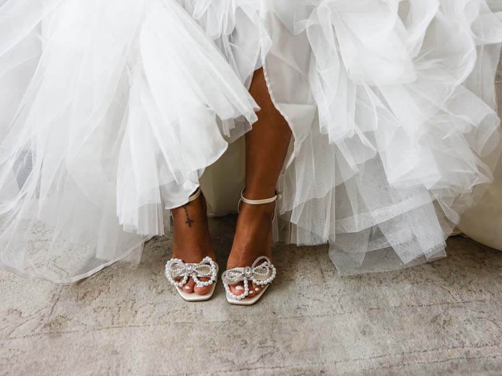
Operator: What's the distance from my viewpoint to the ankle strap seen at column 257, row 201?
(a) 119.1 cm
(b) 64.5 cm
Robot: a
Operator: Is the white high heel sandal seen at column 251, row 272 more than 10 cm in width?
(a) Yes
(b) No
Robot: b
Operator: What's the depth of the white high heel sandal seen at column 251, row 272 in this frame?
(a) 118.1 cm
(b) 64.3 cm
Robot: a
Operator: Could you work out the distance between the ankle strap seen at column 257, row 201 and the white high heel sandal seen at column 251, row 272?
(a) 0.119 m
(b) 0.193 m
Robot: a
